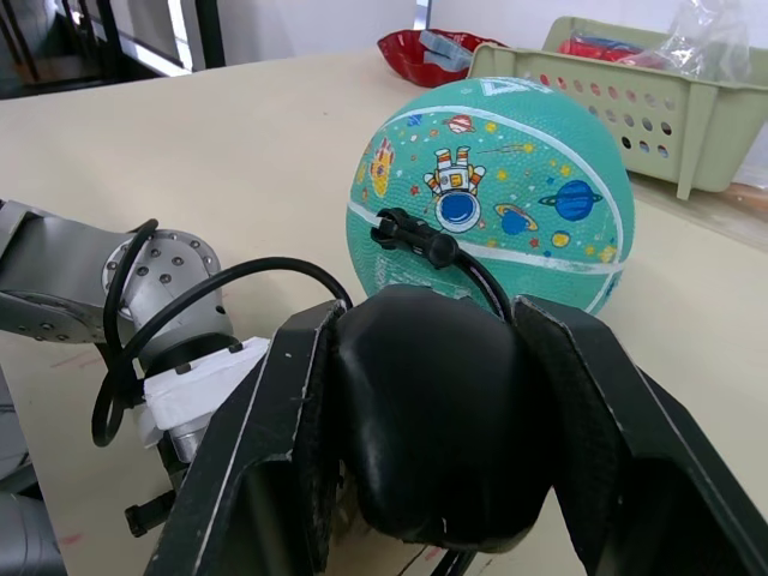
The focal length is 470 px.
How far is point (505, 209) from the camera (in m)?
0.233
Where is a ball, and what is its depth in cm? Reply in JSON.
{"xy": [499, 161], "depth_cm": 23.5}
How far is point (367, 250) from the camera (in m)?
0.270
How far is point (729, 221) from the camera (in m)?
0.469
